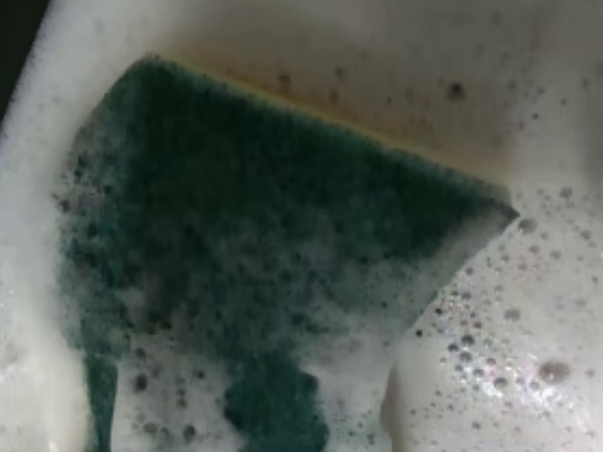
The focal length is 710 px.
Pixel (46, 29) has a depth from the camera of 5 in.
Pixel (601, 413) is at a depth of 5 in.
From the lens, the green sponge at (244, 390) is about 5 in away.
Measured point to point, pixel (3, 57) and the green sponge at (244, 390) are 3 in apart.
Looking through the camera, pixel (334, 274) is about 5 in away.
